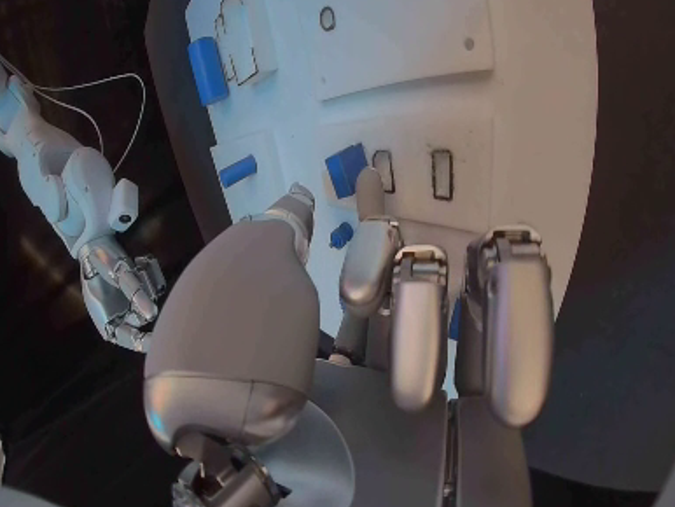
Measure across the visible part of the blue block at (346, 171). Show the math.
Actual span ≈ 2.3 cm
Edge pixels: (330, 177), (365, 166)
Apparent span = √((365 - 330)² + (177 - 166)²) = 37 px
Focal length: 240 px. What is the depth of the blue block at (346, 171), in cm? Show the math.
Depth = focal length × actual span / apparent span = 240 × 2.3 / 37 = 14.9 cm
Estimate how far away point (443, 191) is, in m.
0.122
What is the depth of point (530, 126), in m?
0.083
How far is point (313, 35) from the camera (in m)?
0.139
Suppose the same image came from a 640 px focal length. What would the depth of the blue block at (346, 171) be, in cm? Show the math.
Depth = focal length × actual span / apparent span = 640 × 2.3 / 37 = 39.8 cm
